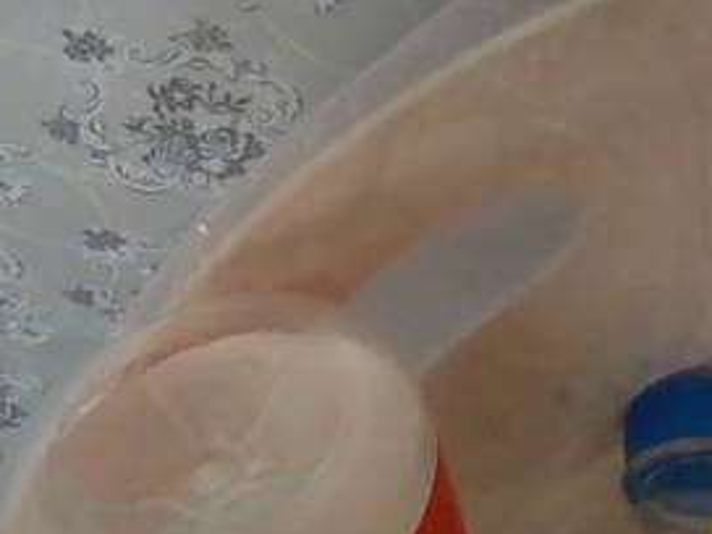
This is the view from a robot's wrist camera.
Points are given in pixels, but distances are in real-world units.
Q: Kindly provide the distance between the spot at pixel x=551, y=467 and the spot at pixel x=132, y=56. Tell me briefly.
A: My estimate is 5.7 inches.
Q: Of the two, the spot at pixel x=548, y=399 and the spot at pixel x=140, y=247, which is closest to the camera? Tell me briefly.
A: The spot at pixel x=548, y=399, I think.
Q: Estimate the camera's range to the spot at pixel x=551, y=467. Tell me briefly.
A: The camera is 9.0 inches from the spot at pixel x=551, y=467.
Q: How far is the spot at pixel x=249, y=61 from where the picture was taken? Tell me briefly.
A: Its depth is about 10.7 inches.
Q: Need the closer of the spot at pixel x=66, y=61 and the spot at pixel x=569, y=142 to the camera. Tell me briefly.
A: It's the spot at pixel x=569, y=142.
